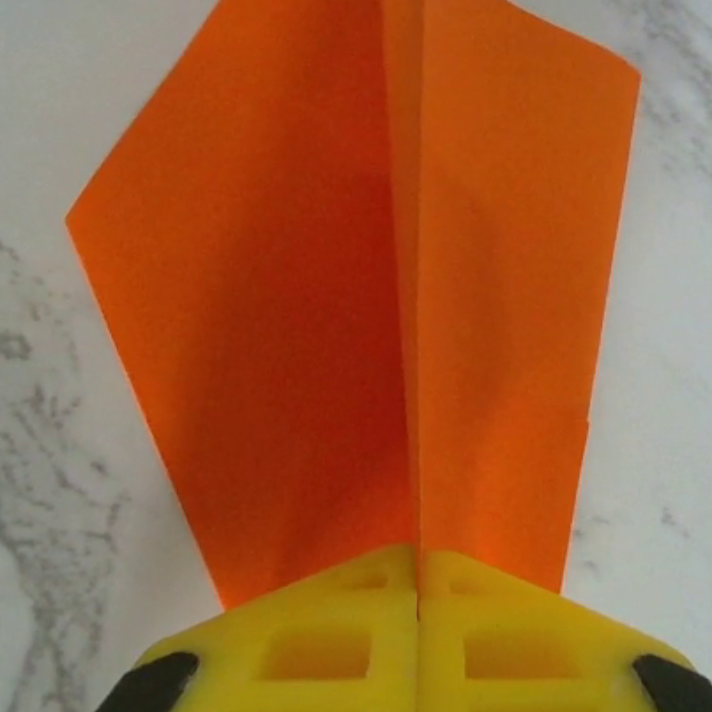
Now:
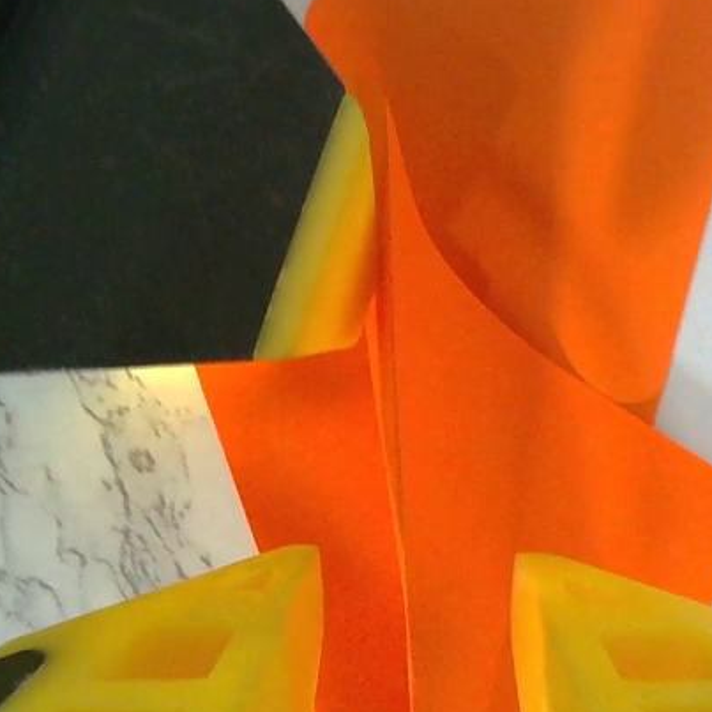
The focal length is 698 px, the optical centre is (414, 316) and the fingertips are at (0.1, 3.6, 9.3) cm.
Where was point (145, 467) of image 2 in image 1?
[17, 353]
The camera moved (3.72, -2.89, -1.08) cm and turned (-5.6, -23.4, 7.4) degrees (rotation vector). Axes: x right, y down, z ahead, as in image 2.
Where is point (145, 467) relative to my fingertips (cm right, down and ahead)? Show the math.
In image 1: (17, 353)
Lens distortion: small
Corrected for the turn = (17, 353) rotated by (5.6, 23.4, -7.4) degrees = (341, 311)
Disparity in x = 341 − 145 = 196 px
Pixels from centre = 341 − 414 = -73 px
Depth = (focal length × move right − pixels from centre × move ahead) ÷ disparity = (698 × 3.72 − (-73) × (-1.08)) ÷ 196 = (2596.56 − 78.84) ÷ 196 = 2517.72 ÷ 196 = 12.8 cm
Right of the camera = (x − centre x) × depth ÷ focal length = (145 − 414) × 12.8 ÷ 698 = -4.9 cm
Down from the camera = (y − centre y) × depth ÷ focal length = (467 − 316) × 12.8 ÷ 698 = 2.8 cm
Offset = (right, down, depth) − fingertips = (-4.9, 2.8, 12.8) − (0.1, 3.6, 9.3) = (-5.0, -0.8, 3.5) cm
If I closed now, would that point be between the fingertips? no
